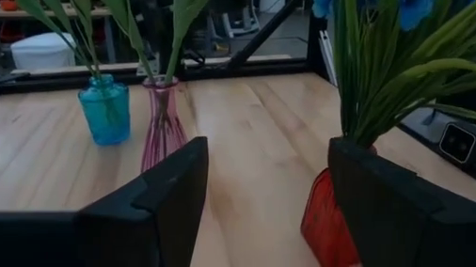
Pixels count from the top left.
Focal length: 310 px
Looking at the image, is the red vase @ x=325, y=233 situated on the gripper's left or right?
right
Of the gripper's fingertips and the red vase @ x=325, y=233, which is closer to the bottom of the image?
the red vase @ x=325, y=233
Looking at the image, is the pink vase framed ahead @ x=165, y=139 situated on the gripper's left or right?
left
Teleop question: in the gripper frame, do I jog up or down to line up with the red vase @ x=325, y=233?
down
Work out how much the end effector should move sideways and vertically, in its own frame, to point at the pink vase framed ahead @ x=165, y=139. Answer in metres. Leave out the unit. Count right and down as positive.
[-0.091, 0.084]
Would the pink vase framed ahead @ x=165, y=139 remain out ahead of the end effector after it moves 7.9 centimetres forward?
yes
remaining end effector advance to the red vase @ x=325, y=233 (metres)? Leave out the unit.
0.116
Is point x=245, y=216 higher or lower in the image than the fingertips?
lower
